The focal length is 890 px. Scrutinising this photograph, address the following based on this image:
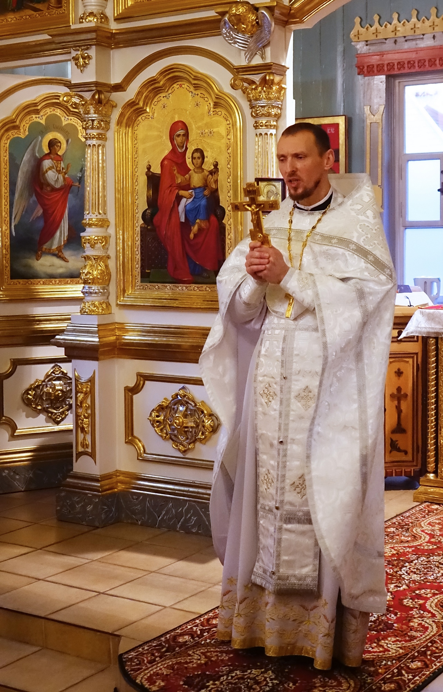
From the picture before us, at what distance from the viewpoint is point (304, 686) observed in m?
3.08

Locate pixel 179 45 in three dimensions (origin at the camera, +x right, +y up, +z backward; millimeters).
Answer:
(-235, 1678, -4961)

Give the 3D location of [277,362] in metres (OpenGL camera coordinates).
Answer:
(0.20, -0.06, -3.20)

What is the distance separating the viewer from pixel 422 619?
149 inches

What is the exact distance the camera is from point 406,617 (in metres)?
3.79

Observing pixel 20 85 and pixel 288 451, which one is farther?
pixel 20 85

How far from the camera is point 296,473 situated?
10.4 ft

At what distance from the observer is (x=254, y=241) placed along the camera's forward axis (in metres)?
3.04

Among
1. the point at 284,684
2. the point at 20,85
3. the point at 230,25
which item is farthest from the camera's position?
the point at 20,85

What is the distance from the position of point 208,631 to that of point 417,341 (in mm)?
3238

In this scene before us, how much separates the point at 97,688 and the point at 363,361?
1.64m

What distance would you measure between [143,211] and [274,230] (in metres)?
2.02

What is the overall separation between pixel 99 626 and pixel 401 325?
3371mm

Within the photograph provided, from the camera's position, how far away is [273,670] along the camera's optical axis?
3.21m

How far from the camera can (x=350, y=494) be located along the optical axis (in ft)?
10.0

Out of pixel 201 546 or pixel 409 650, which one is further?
pixel 201 546

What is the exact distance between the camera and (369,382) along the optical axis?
312cm

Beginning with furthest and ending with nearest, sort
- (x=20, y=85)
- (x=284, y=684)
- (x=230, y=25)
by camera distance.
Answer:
(x=20, y=85), (x=230, y=25), (x=284, y=684)

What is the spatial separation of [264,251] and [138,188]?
7.81 ft

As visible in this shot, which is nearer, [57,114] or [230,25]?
[230,25]

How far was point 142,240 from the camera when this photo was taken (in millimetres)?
5223

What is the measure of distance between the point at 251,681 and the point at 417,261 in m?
5.69

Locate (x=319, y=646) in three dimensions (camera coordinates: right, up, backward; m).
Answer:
(0.34, -1.06, -3.12)
